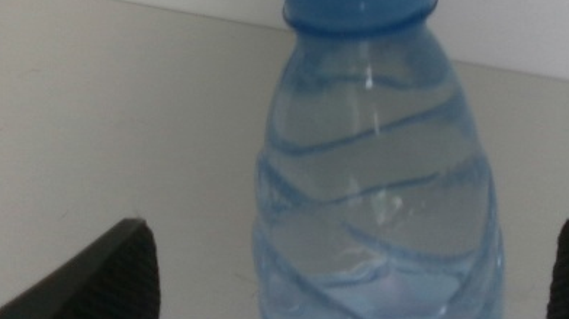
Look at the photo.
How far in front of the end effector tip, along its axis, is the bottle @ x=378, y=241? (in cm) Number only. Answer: 14.6
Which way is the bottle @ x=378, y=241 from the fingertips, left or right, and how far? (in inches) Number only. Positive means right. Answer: +0.7
